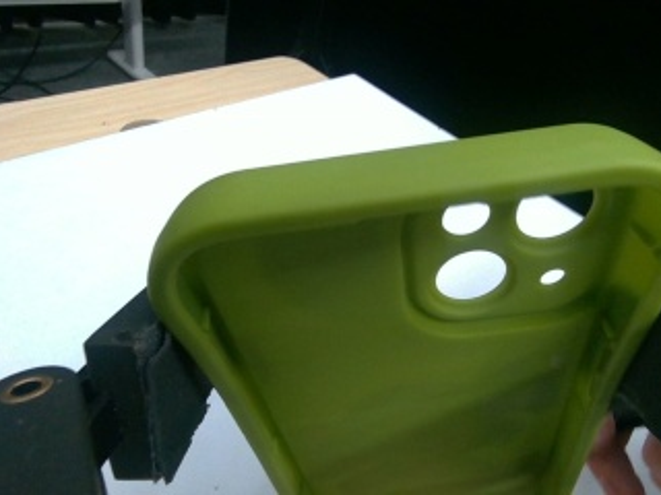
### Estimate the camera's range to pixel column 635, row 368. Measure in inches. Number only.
3.1

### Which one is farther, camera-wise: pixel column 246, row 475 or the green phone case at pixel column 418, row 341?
pixel column 246, row 475

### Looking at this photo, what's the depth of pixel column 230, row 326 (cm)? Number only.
7.9

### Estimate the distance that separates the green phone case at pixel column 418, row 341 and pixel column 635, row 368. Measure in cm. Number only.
4.0

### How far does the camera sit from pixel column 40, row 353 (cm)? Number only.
21.8

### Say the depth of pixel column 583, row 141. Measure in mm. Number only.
61

